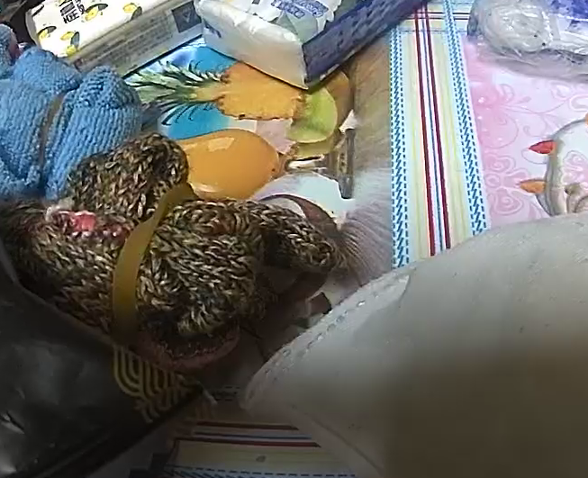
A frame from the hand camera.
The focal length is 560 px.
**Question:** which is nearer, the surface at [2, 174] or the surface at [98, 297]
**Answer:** The surface at [98, 297]

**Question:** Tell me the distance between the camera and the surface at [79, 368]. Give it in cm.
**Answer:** ~7.3 cm

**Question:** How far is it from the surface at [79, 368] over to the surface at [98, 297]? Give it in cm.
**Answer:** ~2.1 cm

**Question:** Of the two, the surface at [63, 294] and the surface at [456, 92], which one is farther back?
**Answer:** The surface at [456, 92]

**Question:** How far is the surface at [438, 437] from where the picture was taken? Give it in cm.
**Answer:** ~9.6 cm

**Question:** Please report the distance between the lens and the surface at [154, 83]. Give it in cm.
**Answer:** ~19.1 cm

